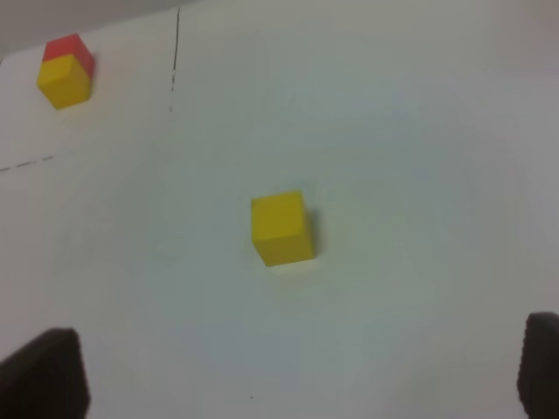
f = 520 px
depth reading for the surface at 272,286 = 39.6 cm
the surface at 199,206 camera depth = 46.3 cm
the surface at 537,356 depth from viewpoint = 11.2 cm
the surface at 176,332 observed depth = 39.2 cm
dist the surface at 272,286 to the surface at 217,360 = 6.6 cm
depth of the surface at 217,360 = 37.1 cm
nearer of the surface at 91,381 and the surface at 16,226 = the surface at 91,381
